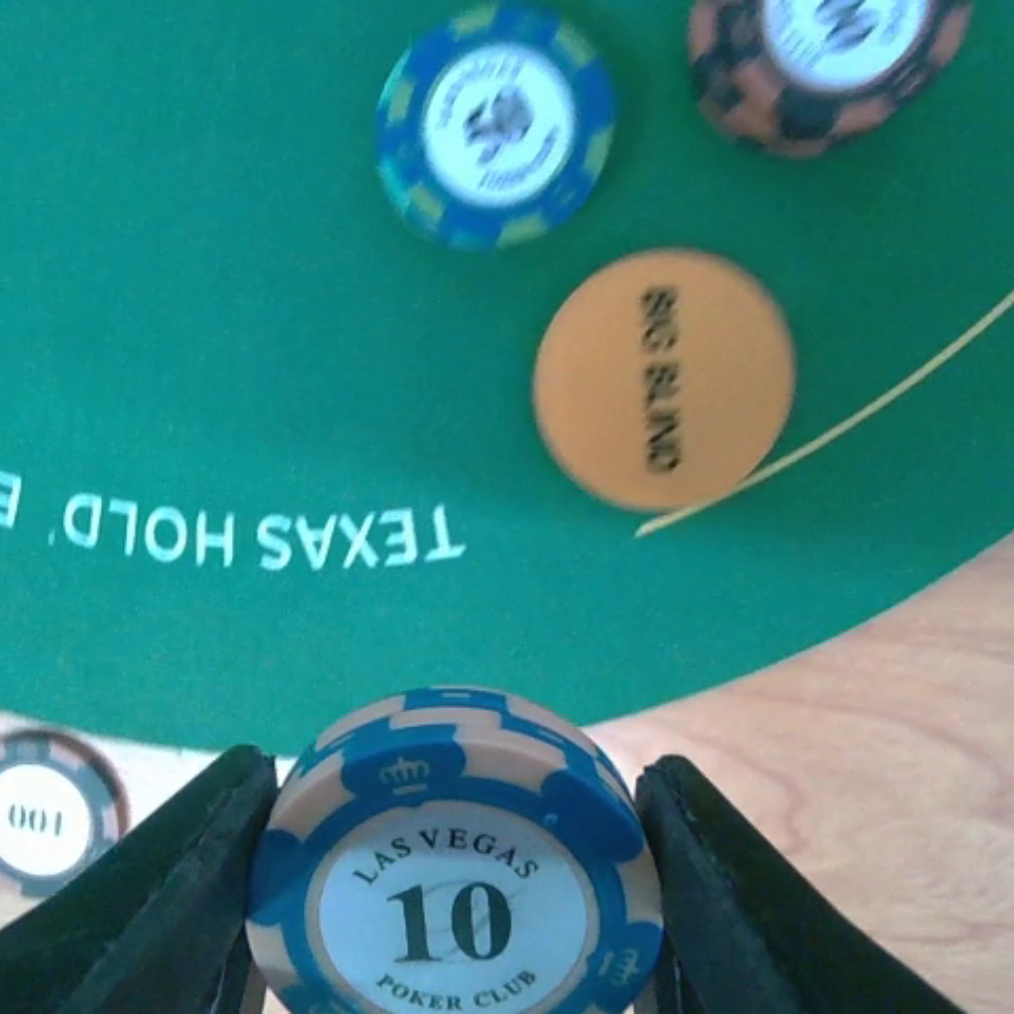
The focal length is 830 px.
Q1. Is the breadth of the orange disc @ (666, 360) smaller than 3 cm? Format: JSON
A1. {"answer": false}

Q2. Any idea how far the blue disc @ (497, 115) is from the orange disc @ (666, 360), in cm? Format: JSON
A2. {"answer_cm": 5.4}

